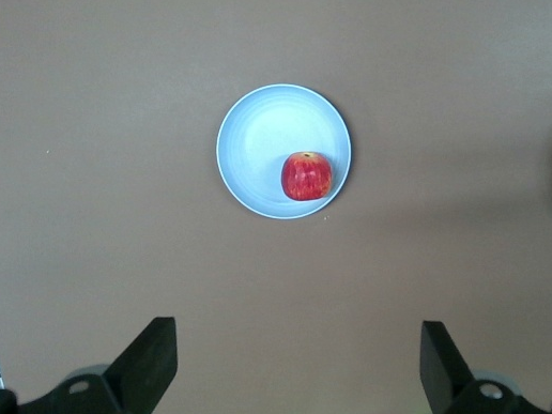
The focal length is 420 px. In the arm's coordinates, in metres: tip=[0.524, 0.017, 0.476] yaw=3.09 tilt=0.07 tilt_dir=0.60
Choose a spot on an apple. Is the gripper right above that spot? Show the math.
Apple: pixel (306, 177)
Going straight down, the gripper lands at: (335, 190)
Error right in the picture ≈ -0.038 m
Error up in the picture ≈ 0.025 m
Picture right, in the arm's axes = (cos(yaw), sin(yaw)) = (cos(3.09), sin(3.09)) = (-0.999, 0.052)
Picture up, in the arm's axes = (-sin(yaw), cos(yaw)) = (-0.052, -0.999)
Move = error right × picture right + error up × picture up = -0.038 × (-0.999, 0.052) + 0.025 × (-0.052, -0.999) = (0.037, -0.027) m
Goal = tip + move = (0.524, 0.017) + (0.037, -0.027) = (0.561, -0.010) m
Length of the move = √(0.037² + (-0.027)²) = 0.046 m
Lined up (within 0.02 m)? 0.046 ≥ 0.02, so no
